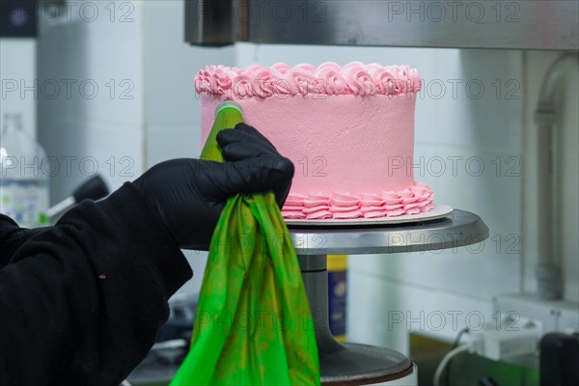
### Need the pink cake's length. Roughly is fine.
approx. 25 cm

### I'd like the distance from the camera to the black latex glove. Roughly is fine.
approx. 123 cm

